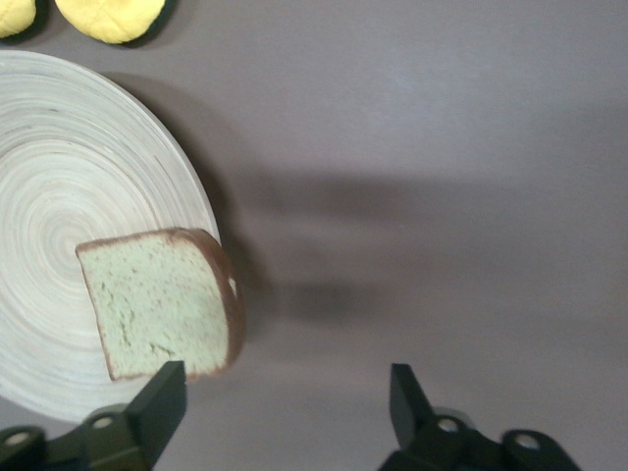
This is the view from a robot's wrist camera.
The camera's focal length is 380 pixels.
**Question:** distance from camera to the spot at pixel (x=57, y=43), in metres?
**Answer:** 0.294 meters

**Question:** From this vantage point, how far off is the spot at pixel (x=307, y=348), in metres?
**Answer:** 0.316 meters

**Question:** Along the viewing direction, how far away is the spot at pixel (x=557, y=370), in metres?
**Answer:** 0.281 meters

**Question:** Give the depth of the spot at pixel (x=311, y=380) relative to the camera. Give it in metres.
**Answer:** 0.322 meters

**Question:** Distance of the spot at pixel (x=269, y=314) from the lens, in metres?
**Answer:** 0.316 meters

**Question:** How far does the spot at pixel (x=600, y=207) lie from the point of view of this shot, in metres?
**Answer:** 0.249 meters

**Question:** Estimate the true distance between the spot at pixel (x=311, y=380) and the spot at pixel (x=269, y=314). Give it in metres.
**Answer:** 0.068 meters

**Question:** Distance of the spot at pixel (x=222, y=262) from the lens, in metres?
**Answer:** 0.254 meters

